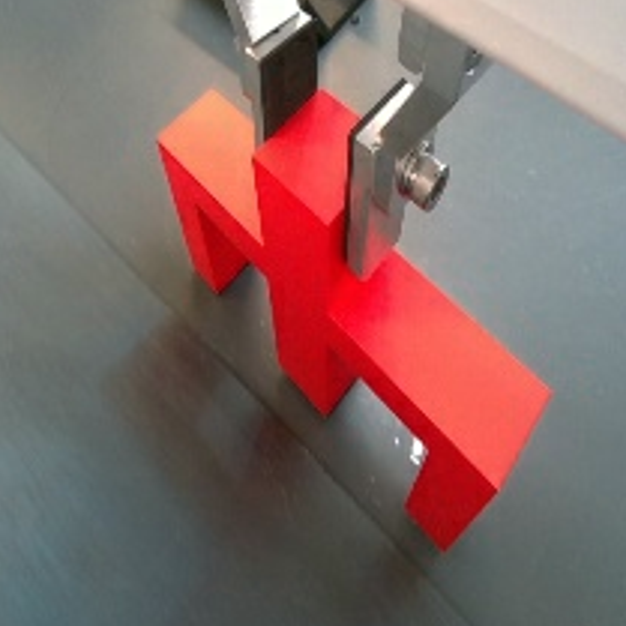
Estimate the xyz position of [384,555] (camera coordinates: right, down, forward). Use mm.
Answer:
(29, 74, 192)

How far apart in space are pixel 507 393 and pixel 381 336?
1.58 inches

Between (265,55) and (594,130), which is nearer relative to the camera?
(265,55)

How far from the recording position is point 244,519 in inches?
7.66

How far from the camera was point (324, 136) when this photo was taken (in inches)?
5.60

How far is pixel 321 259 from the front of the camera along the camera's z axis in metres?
0.140

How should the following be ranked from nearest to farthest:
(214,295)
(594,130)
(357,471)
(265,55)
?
(265,55) < (357,471) < (214,295) < (594,130)

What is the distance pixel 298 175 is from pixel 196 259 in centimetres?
11.2

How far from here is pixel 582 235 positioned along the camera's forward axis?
257mm

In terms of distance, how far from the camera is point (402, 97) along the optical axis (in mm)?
116

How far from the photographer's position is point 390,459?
0.688ft

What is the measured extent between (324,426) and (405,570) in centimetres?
5.6

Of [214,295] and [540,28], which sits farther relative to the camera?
[214,295]

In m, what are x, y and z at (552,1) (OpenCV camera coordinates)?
(0.032, -0.031, 0.062)

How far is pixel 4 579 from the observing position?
16.8 centimetres

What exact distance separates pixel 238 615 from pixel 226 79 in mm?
233

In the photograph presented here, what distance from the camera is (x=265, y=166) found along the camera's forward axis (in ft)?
0.453

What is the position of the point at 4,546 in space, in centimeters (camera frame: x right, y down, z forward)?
(-11.6, 6.6, 17.1)

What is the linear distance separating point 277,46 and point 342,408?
0.420ft

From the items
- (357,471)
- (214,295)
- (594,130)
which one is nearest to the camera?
(357,471)

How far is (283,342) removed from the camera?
0.204 m

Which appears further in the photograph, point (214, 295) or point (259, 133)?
point (214, 295)

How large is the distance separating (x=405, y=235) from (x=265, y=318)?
0.084 m
